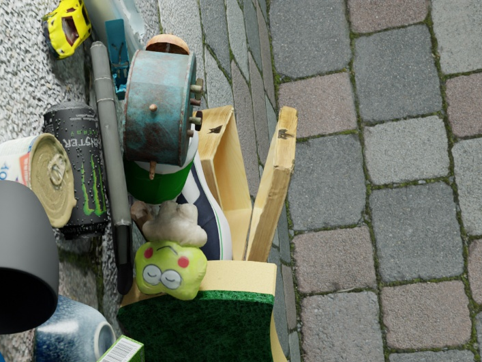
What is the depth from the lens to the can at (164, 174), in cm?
79.0
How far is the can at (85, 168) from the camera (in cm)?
64.5
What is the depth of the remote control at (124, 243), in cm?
78.1
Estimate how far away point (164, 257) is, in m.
0.710
